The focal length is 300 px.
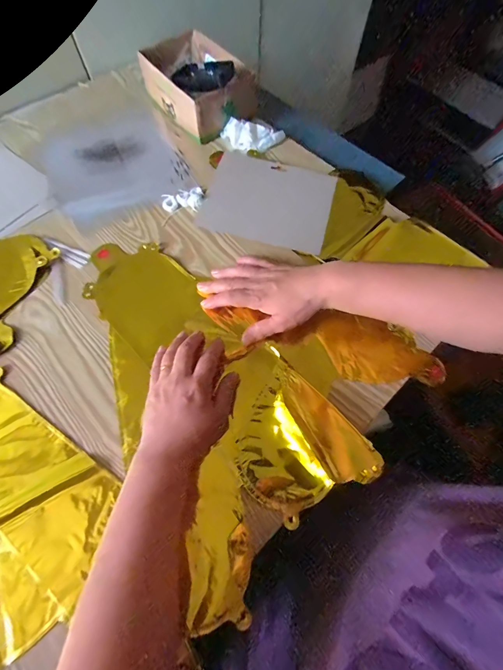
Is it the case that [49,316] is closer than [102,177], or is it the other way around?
[49,316]

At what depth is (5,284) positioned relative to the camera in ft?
1.334

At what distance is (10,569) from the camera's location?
0.939 ft

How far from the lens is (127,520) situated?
24.7cm

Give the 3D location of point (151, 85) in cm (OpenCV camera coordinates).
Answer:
(-18.3, -45.4, 55.1)

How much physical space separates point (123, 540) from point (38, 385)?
0.716 feet

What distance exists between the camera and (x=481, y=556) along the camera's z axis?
194 mm

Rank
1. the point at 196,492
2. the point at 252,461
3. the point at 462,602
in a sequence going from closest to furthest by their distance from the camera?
1. the point at 462,602
2. the point at 196,492
3. the point at 252,461

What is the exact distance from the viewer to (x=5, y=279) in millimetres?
409

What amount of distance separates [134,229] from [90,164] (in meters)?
0.160

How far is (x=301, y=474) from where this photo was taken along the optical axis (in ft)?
1.064

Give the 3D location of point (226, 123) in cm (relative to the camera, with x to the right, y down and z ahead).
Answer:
(-4.5, -37.6, 53.6)

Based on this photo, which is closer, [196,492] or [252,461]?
[196,492]

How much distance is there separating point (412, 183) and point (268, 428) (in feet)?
1.387

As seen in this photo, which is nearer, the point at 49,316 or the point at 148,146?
the point at 49,316

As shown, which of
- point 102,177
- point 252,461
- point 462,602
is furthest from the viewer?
point 102,177

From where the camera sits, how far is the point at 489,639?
16.3 centimetres

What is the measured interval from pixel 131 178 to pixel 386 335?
46.4 cm

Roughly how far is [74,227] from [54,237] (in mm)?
31

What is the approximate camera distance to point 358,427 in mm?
344

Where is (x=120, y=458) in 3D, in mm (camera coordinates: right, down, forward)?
(-141, 133, 325)

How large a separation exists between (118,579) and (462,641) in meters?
0.224

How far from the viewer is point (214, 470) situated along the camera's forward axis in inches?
12.60
